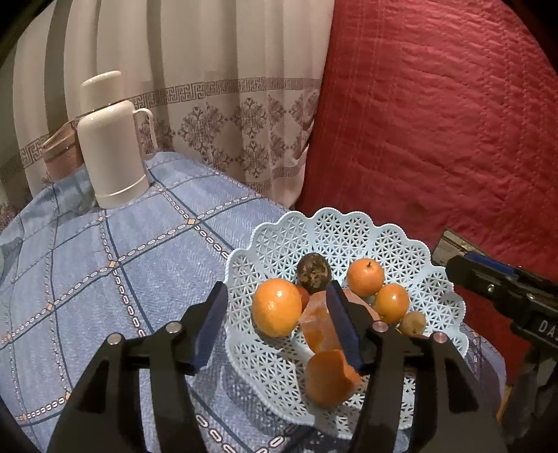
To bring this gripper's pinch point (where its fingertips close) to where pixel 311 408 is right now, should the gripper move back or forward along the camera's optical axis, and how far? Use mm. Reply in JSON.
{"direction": "back", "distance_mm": 34}

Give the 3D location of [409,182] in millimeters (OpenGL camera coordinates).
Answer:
(535, 190, -734)

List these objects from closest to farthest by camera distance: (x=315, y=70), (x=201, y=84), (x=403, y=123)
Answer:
(x=201, y=84) → (x=403, y=123) → (x=315, y=70)

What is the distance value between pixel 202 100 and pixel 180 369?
0.61 meters

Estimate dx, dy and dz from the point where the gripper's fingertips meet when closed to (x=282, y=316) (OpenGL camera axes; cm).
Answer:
(0.4, -2.6, -1.0)

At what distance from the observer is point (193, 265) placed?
22.6 centimetres

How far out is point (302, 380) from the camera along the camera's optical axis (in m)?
0.13

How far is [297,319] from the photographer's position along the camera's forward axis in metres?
0.14

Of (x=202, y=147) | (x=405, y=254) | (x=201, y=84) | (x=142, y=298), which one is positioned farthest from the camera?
(x=202, y=147)

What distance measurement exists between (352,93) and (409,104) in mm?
266

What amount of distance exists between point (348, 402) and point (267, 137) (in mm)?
790

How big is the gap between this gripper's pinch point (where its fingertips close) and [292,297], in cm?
2.6

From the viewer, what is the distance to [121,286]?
19.0cm

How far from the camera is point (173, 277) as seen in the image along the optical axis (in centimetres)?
21.1

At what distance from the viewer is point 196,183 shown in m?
0.36

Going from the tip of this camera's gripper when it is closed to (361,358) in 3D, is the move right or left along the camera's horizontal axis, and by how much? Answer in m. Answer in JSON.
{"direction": "right", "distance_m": 0.030}

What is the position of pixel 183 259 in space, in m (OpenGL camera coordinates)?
(-0.108, -0.034, -0.232)

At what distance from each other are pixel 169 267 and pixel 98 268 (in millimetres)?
109

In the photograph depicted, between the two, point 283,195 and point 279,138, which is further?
point 283,195

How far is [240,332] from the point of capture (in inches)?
5.22

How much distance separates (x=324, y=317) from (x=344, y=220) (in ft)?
0.43

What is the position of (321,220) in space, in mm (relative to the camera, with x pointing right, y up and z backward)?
(48, 10, -229)

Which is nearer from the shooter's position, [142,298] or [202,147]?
[142,298]

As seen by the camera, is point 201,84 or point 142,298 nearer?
point 142,298

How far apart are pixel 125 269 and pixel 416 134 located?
954 mm

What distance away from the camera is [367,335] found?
72 millimetres

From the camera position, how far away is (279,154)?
2.870 feet
